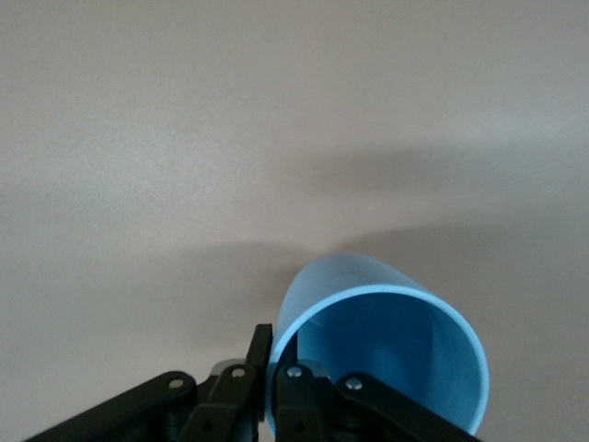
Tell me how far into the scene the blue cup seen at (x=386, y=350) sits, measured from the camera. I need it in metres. 0.195 m
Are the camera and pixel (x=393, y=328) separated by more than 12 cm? yes
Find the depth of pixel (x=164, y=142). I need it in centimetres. 24.0 cm
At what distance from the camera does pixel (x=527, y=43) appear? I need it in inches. 9.1 in
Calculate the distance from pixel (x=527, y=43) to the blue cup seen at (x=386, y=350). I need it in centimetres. 21.5 cm
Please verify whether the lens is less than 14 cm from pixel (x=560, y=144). no
